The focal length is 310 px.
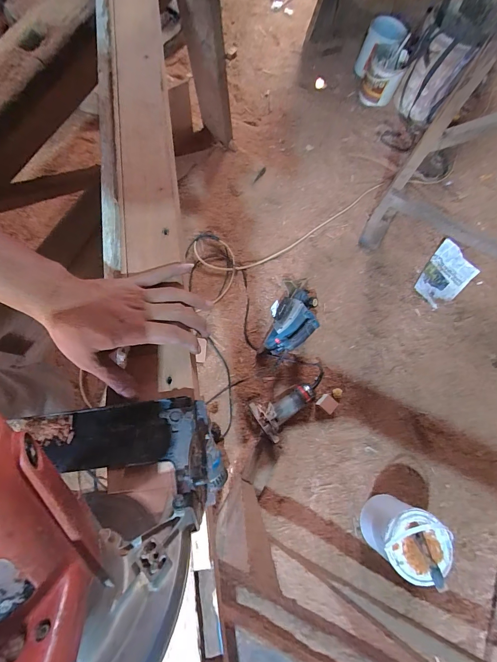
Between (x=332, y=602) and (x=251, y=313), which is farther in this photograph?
(x=251, y=313)

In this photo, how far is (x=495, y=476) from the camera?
1072 mm

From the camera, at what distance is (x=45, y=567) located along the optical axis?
0.18 m

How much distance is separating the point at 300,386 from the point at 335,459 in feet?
0.92

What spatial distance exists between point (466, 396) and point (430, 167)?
0.92 metres

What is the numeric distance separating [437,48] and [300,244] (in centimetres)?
78.1

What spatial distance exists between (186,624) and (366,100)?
1.73m

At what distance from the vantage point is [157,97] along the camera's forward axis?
0.44 meters

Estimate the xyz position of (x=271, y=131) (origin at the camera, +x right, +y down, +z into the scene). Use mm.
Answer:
(105, -923, 1401)

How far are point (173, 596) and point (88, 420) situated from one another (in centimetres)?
18.9

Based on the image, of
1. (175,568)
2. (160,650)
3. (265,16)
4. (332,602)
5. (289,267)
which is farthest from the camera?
(265,16)

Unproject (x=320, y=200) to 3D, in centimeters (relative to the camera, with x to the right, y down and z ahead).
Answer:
(30.1, -55.3, 129.5)

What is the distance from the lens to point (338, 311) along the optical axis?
1226 millimetres

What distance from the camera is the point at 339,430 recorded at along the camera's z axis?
44.81 inches

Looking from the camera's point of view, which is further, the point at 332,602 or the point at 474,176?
the point at 474,176

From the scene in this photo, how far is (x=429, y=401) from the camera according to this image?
1132 millimetres

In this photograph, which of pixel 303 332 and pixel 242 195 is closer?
pixel 303 332

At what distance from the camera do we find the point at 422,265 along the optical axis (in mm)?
1247

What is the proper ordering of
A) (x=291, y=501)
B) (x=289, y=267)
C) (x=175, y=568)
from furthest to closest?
(x=289, y=267) → (x=291, y=501) → (x=175, y=568)

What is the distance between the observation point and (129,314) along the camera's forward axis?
0.33 metres

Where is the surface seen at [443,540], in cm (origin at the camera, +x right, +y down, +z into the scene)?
(52.9, 56.8, 88.2)

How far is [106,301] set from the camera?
1.080 feet

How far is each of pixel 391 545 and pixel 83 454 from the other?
89.5cm
